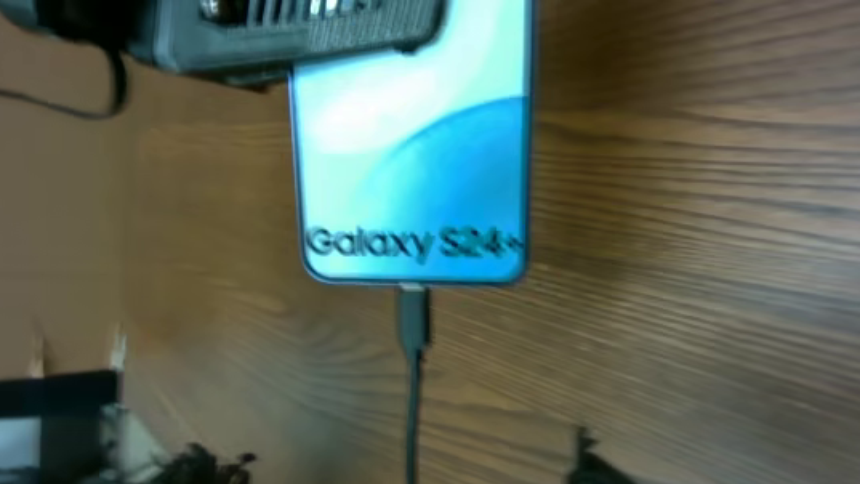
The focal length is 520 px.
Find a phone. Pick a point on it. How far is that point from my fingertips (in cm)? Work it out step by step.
Where the fingertips would meet: pixel (401, 477), depth ≈ 9.5 cm
Phone: pixel (412, 121), depth ≈ 15.8 cm
Ahead = object depth - fingertip depth = 15.8 - 9.5 = 6.3 cm
Right of the fingertips ≈ 0.3 cm
Down from the fingertips ≈ -8.5 cm
Straight-line distance = sqrt(ahead^2 + right^2 + down^2) = sqrt(6.3^2 + 0.3^2 + (-8.5)^2) = 10.6 cm
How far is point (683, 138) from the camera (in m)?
0.235
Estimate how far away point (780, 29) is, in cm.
20.9
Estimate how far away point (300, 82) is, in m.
0.162
